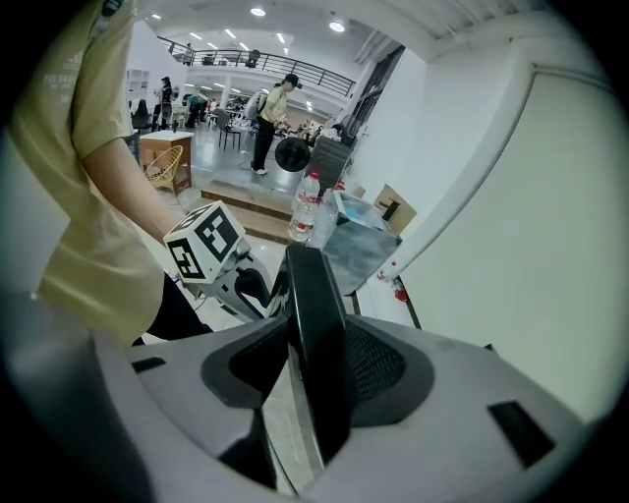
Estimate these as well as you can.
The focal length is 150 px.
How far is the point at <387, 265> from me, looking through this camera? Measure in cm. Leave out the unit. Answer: 112.5
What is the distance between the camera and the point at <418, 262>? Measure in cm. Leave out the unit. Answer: 105.8
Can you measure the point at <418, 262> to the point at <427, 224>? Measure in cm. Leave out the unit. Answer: 34.0
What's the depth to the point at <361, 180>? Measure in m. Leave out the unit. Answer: 1.972
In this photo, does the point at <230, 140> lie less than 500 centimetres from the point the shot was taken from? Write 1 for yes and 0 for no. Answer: 1
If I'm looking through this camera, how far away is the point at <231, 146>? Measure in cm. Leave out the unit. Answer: 262.4
